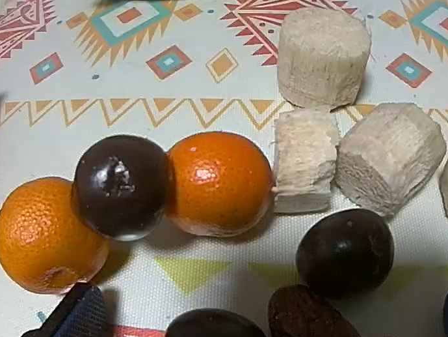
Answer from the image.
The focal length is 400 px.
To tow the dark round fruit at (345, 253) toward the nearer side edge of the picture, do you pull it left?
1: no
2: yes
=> 1: no
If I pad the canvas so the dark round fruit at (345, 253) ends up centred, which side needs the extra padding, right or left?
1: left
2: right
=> 2: right
